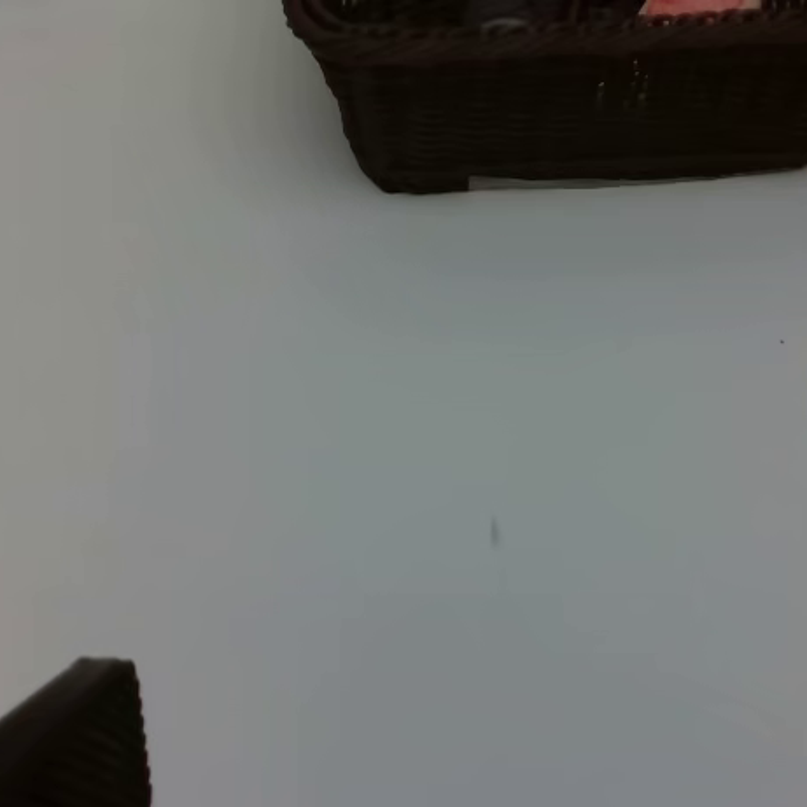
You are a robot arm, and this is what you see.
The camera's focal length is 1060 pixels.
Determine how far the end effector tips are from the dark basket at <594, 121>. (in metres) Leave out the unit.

0.426

